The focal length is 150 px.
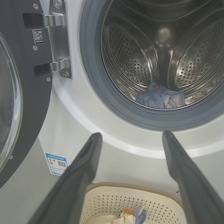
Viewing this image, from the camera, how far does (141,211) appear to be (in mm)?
404

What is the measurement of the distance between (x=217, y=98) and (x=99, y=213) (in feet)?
1.365

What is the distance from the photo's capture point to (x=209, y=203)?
0.058 meters

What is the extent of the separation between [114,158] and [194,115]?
235 mm

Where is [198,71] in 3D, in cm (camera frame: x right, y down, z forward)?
(31.0, -14.4, 50.8)

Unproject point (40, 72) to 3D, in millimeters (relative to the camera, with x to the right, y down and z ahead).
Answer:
(-118, -65, 272)

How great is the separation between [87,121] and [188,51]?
1.352 ft

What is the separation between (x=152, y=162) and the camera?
0.395 meters

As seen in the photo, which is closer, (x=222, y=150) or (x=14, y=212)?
(x=222, y=150)

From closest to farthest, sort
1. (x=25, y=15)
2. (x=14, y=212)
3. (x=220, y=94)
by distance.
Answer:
(x=25, y=15), (x=220, y=94), (x=14, y=212)

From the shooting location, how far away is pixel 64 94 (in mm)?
347

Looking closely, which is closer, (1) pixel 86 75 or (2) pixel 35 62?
(2) pixel 35 62

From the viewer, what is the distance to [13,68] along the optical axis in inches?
8.48

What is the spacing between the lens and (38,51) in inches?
9.71

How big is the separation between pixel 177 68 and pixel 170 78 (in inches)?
1.77

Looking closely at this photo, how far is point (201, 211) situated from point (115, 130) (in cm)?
32.6

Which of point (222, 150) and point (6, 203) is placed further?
point (6, 203)

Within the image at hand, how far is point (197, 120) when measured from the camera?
12.17 inches

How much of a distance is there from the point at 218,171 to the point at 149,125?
22.1 centimetres

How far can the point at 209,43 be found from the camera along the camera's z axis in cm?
45.9

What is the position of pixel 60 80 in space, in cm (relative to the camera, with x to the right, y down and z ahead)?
(-10.4, -6.5, 33.2)

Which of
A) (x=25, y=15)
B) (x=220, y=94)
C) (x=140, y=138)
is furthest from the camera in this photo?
(x=140, y=138)

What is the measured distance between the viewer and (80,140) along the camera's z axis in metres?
0.409
